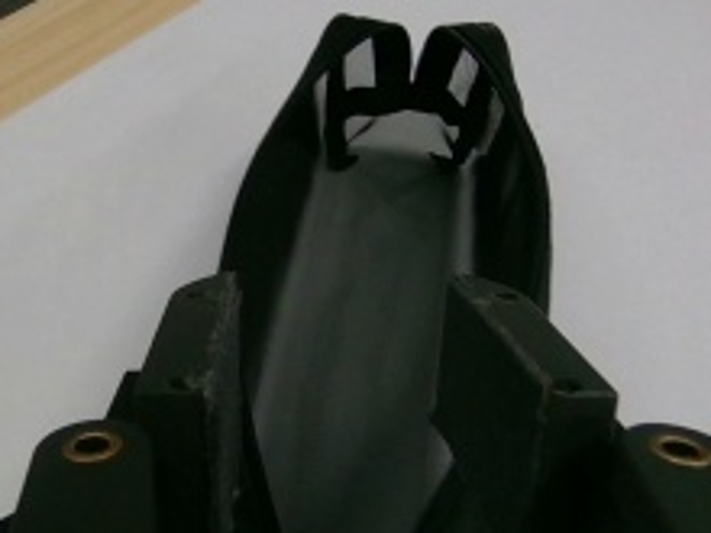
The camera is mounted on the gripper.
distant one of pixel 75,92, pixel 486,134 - Pixel 75,92
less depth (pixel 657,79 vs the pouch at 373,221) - The pouch at 373,221
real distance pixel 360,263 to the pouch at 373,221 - 2.1 centimeters
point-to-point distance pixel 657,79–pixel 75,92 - 26.6 centimeters
